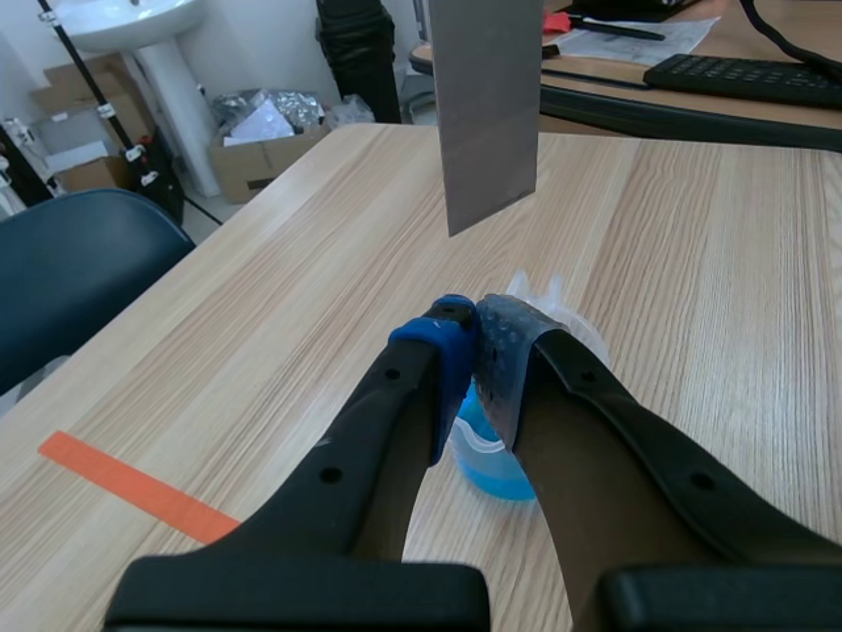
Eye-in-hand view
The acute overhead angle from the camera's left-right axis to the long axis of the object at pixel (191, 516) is 26°.
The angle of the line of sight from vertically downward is 47°.
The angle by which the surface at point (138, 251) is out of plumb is 37°.
